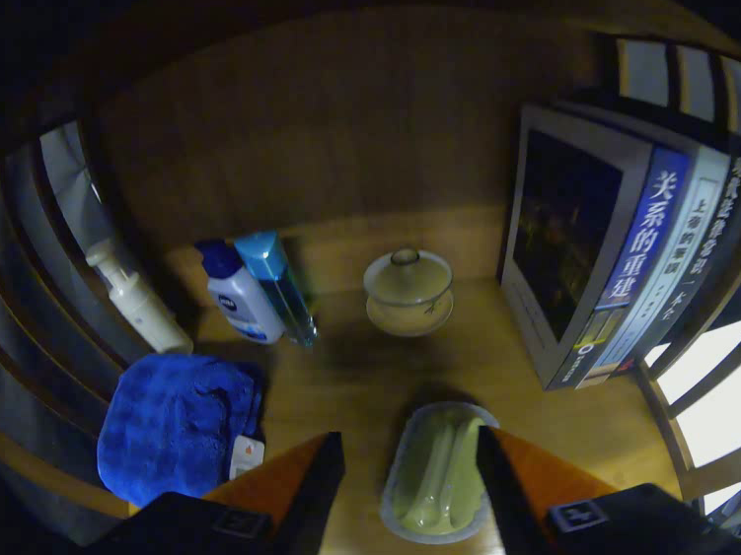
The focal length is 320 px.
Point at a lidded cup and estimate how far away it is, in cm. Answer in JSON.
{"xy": [407, 289], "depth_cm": 29.2}
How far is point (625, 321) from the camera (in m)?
0.19
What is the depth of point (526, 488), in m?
0.09
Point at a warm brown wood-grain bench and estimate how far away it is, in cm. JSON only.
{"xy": [360, 387], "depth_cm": 29.5}
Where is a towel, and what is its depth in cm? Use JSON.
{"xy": [178, 428], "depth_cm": 18.8}
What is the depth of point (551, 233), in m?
0.23
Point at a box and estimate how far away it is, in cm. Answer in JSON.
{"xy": [438, 477], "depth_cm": 17.8}
